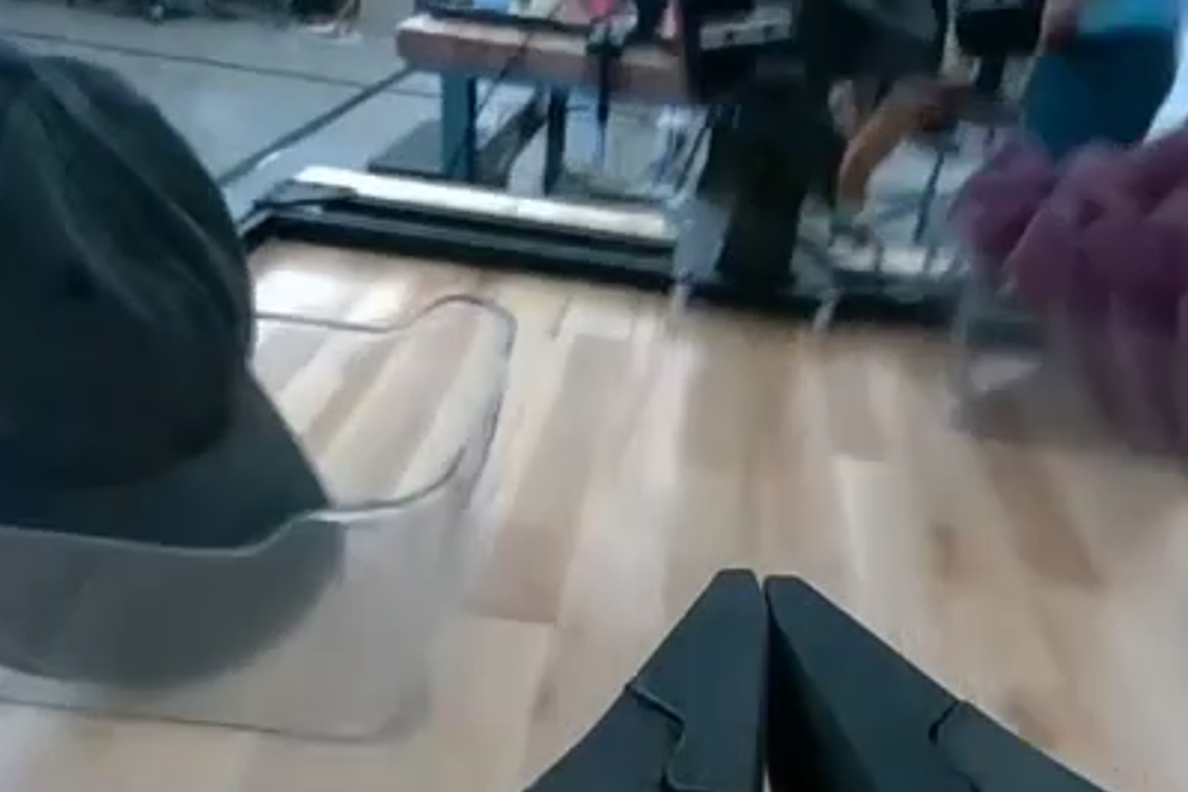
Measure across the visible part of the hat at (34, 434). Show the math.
Actual span ≈ 20.3 cm
Opposite edges: (34, 58), (34, 671)
Span in pixels = 671 - 58 = 613 px
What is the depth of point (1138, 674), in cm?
42.1
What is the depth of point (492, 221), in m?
0.776
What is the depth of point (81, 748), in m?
0.325
